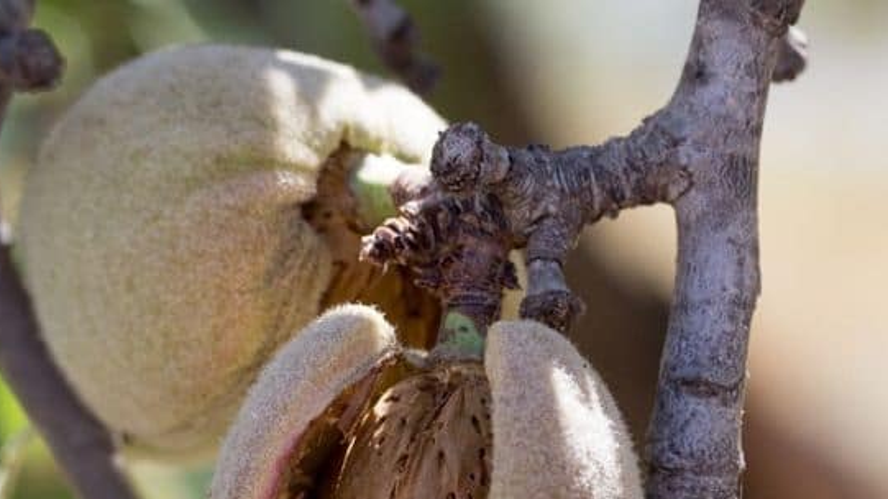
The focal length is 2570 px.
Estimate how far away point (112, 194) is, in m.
0.224
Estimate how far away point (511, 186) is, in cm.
19.2
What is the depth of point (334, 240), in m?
0.225
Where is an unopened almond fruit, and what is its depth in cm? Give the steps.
Location: (207, 228)
Endpoints: (73, 383), (348, 68)
Span in the image = √((348 − 73)² + (383 − 68)²) = 418 px
Real span ≈ 3.7 cm
Depth = focal length × real span / span in the image = 2570 × 3.7 / 418 = 22.7 cm
